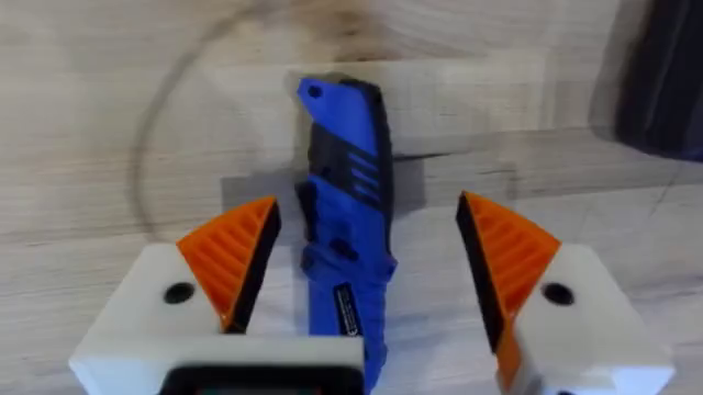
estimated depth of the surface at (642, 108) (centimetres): 24.1
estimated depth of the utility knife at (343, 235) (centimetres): 21.5
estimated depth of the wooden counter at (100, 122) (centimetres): 21.8
